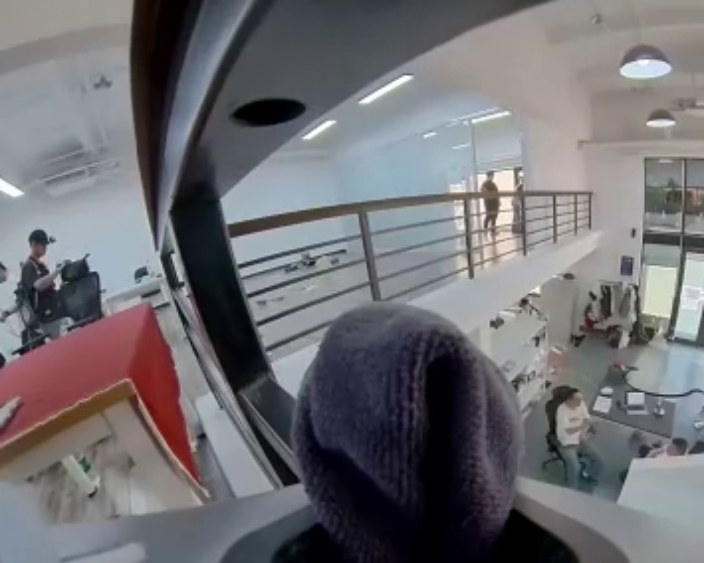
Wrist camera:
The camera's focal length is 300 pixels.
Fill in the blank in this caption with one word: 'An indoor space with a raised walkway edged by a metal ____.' Railing
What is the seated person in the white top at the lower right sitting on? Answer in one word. Chair
The grey knitted cloth located at (407,450) from the point at (679,268), distance in metres? Tell me briefly. It comes to 6.42 meters.
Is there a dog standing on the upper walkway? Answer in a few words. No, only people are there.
does the camera sit more than 0.2 meters from the grey knitted cloth located at (407,450) no
Give me the range from the camera to the handrail located at (369,207). Report lengths in metres. Tell me briefly. It's about 1.78 meters away.
camera to the point at (627,437) distance pls
Report lengths in metres. Tell me briefly. Somewhere near 1.93 meters.
